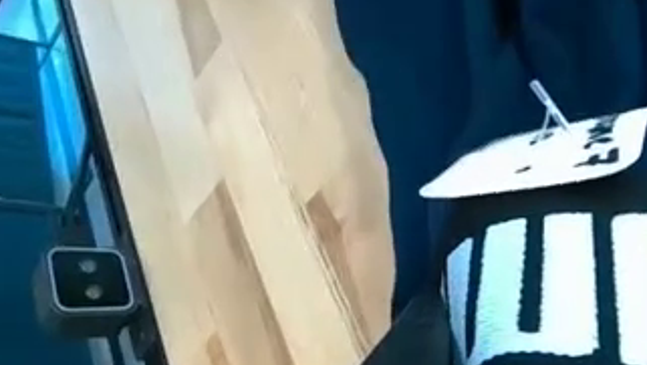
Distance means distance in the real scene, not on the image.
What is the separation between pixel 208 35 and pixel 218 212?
108 mm

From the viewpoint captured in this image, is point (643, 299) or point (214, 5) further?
point (214, 5)

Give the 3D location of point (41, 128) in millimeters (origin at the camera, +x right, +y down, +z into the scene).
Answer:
(-1165, -223, 2859)

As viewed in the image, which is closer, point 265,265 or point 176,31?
point 265,265

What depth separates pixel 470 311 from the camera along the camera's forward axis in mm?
91

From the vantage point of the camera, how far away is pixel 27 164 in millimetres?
2711

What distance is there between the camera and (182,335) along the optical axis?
1.218 ft

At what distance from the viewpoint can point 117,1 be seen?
496 millimetres

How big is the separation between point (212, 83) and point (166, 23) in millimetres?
80

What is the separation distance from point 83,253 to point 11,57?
117.19 inches

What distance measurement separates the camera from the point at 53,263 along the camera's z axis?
1.254 ft

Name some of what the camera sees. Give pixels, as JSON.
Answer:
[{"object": "white tag", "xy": [557, 152]}]

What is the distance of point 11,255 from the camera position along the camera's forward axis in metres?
2.44

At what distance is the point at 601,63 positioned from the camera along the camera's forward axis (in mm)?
160

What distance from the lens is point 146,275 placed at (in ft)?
1.34

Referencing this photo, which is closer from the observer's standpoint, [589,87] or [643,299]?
[643,299]

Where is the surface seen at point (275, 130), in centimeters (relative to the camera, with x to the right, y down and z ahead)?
(-2.3, -2.6, 33.5)

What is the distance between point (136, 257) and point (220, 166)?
9.6cm
